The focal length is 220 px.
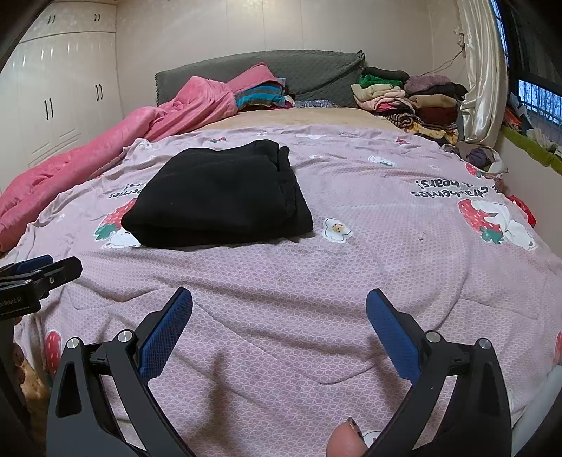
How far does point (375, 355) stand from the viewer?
0.117 meters

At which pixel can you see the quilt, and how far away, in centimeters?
[386, 253], 18.4 centimeters

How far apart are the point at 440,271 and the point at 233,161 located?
9.69 inches

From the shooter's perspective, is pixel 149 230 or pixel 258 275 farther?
pixel 149 230

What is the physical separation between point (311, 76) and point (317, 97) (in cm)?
22.6

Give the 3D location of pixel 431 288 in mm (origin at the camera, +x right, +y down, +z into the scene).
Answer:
(130, 49, 146)

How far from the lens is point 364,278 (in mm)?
165

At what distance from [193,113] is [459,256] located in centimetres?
127.6

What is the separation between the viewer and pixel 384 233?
20.6 centimetres

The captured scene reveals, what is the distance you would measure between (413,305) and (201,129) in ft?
3.879

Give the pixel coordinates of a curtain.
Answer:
[485,70]

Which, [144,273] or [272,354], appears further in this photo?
[144,273]

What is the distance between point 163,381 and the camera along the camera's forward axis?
10.3 centimetres

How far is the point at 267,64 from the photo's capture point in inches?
62.93

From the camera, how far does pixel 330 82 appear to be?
1.630 meters

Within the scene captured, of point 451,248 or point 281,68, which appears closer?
point 451,248

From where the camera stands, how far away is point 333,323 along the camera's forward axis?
13.8 centimetres

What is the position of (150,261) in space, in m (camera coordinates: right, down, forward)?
(-0.130, 0.031, 0.188)

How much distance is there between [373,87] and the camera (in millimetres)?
1276
